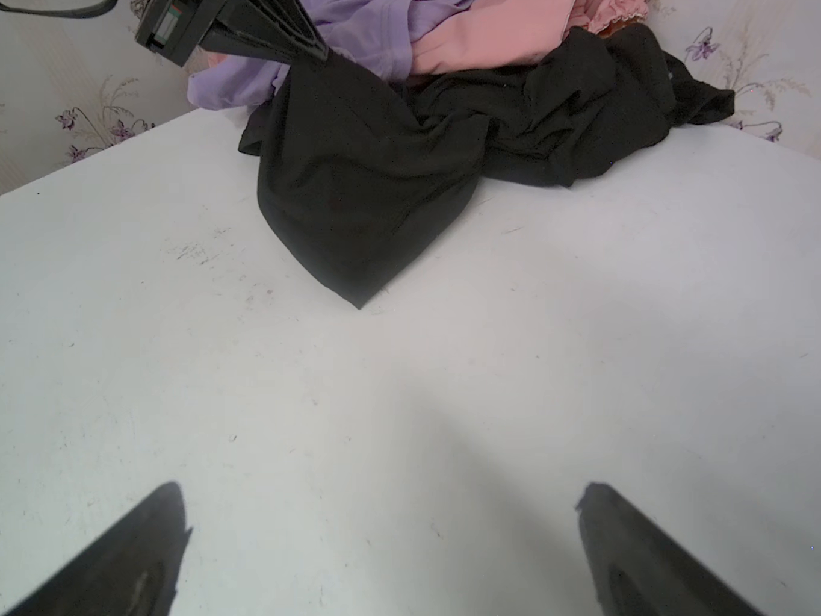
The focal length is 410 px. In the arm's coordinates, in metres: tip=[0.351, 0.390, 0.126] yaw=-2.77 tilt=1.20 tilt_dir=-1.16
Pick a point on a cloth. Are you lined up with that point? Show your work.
Cloth: pixel (373, 156)
Spot straight below the gripper: (402, 578)
Error right in the picture ≈ -0.005 m
Error up in the picture ≈ 0.239 m
Picture right, in the arm's axes = (cos(yaw), sin(yaw)) = (cos(-2.77), sin(-2.77)) = (-0.932, -0.363)
Picture up, in the arm's axes = (-sin(yaw), cos(yaw)) = (0.363, -0.932)
Move = error right * picture right + error up * picture up = -0.005 * (-0.932, -0.363) + 0.239 * (0.363, -0.932) = (0.091, -0.221) m
New position = tip + move = (0.351, 0.390) + (0.091, -0.221) = (0.442, 0.169) m
Length of the move = sqrt(0.091^2 + (-0.221)^2) = 0.239 m
Lined up (within 0.02 m)? 0.239 >= 0.02, so no
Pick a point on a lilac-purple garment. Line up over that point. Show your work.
Lilac-purple garment: pixel (377, 8)
Spot straight below the gripper: (402, 578)
Error right in the picture ≈ 0.003 m
Error up in the picture ≈ 0.411 m
Picture right, in the arm's axes = (cos(yaw), sin(yaw)) = (cos(-2.77), sin(-2.77)) = (-0.932, -0.363)
Picture up, in the arm's axes = (-sin(yaw), cos(yaw)) = (0.363, -0.932)
Move = error right * picture right + error up * picture up = 0.003 * (-0.932, -0.363) + 0.411 * (0.363, -0.932) = (0.146, -0.384) m
New position = tip + move = (0.351, 0.390) + (0.146, -0.384) = (0.497, 0.006) m
Length of the move = sqrt(0.146^2 + (-0.384)^2) = 0.411 m
Lined up already (within 0.02 m)? 0.411 >= 0.02, so no
